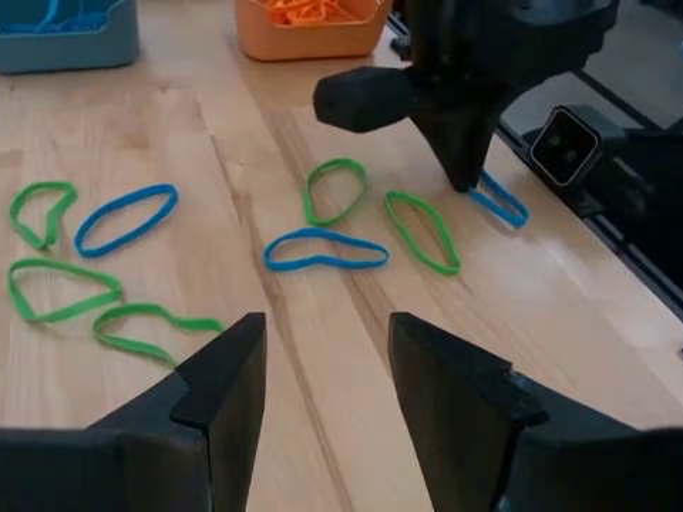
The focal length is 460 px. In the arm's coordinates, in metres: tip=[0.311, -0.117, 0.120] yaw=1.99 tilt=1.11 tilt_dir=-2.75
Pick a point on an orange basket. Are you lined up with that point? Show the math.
Orange basket: at (272, 41)
Going straight down, the gripper lands at: (296, 501)
Offset right in the picture ~ -0.021 m
Offset up in the picture ~ 0.377 m
Picture right, in the arm's axes = (cos(yaw), sin(yaw)) = (cos(1.99), sin(1.99)) = (-0.407, 0.913)
Picture up, in the arm's axes = (-sin(yaw), cos(yaw)) = (-0.913, -0.407)
Move = offset right * picture right + offset up * picture up = -0.021 * (-0.407, 0.913) + 0.377 * (-0.913, -0.407) = (-0.336, -0.173) m
Goal = tip + move = (0.311, -0.117) + (-0.336, -0.173) = (-0.025, -0.290) m
Distance to move = sqrt((-0.336)**2 + (-0.173)**2) = 0.378 m
Lined up (within 0.02 m)? 0.378 >= 0.02, so no
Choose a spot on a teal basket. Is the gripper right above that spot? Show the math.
Teal basket: at (101, 47)
Going straight down, the gripper lands at: (296, 501)
Offset right in the picture ~ -0.172 m
Offset up in the picture ~ 0.354 m
Picture right, in the arm's axes = (cos(yaw), sin(yaw)) = (cos(1.99), sin(1.99)) = (-0.407, 0.913)
Picture up, in the arm's axes = (-sin(yaw), cos(yaw)) = (-0.913, -0.407)
Move = offset right * picture right + offset up * picture up = -0.172 * (-0.407, 0.913) + 0.354 * (-0.913, -0.407) = (-0.253, -0.301) m
Goal = tip + move = (0.311, -0.117) + (-0.253, -0.301) = (0.058, -0.418) m
Distance to move = sqrt((-0.253)**2 + (-0.301)**2) = 0.393 m
Lined up (within 0.02 m)? 0.393 >= 0.02, so no
